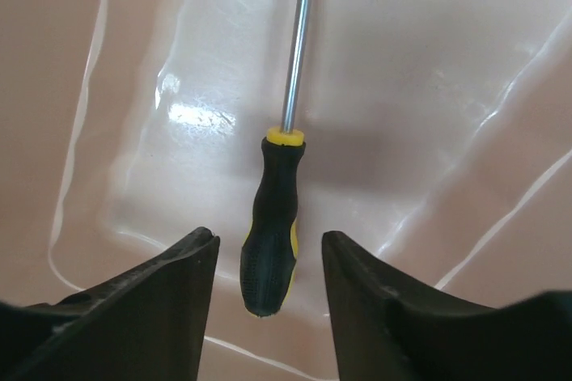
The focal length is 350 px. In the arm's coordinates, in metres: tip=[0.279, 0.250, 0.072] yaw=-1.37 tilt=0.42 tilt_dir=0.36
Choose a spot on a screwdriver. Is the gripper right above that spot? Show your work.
Screwdriver: pixel (271, 247)
Spot straight below the gripper: (272, 215)
Offset right in the picture ≈ 0.000 m
Offset up in the picture ≈ -0.013 m
Picture right, in the arm's axes = (cos(yaw), sin(yaw)) = (cos(-1.37), sin(-1.37)) = (0.199, -0.980)
Picture up, in the arm's axes = (-sin(yaw), cos(yaw)) = (0.980, 0.199)
Move = offset right × picture right + offset up × picture up = 0.000 × (0.199, -0.980) + (-0.013) × (0.980, 0.199) = (-0.013, -0.003) m
New position = tip + move = (0.279, 0.250) + (-0.013, -0.003) = (0.266, 0.247) m
Distance to move = √((-0.013)² + (-0.003)²) = 0.013 m
Lined up (within 0.02 m)? 0.013 < 0.02, so yes
